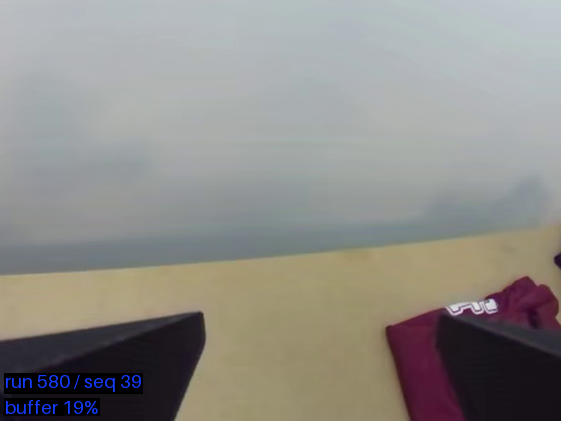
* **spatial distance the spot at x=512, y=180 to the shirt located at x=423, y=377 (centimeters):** 57
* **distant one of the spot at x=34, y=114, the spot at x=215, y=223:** spot at x=215, y=223
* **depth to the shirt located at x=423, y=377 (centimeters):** 41
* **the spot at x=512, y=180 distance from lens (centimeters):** 77
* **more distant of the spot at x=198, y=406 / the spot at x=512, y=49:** spot at x=512, y=49
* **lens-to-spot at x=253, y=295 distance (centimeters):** 47
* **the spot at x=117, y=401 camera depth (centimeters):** 7
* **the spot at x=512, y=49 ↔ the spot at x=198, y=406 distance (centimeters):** 67
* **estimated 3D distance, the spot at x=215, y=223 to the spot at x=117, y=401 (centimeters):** 57
